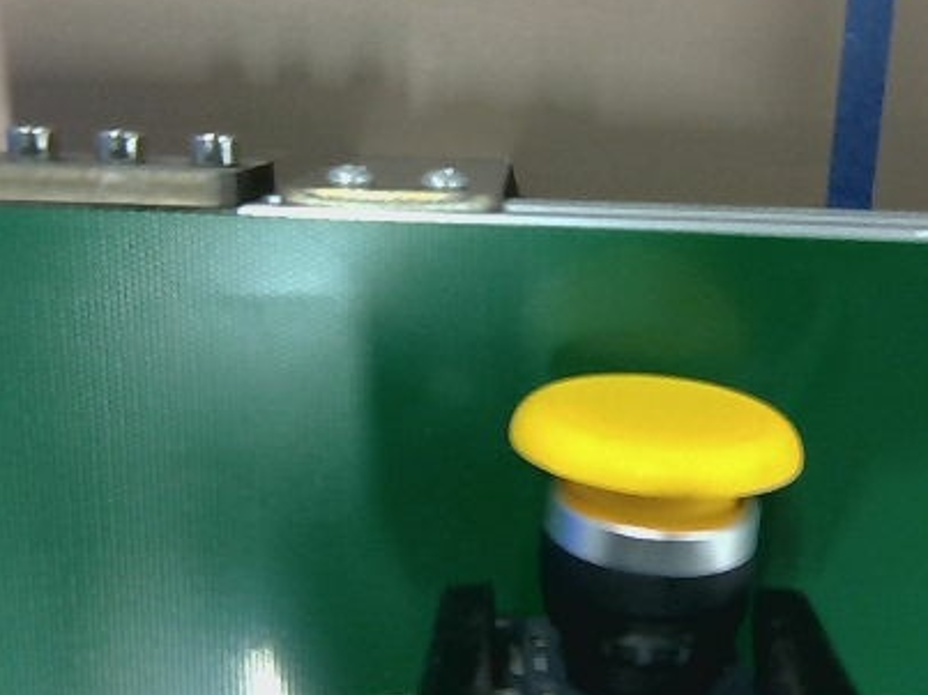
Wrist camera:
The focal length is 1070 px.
The gap from the gripper tips to the yellow-capped push-button seen at (650, 447) is around 3.8 cm.
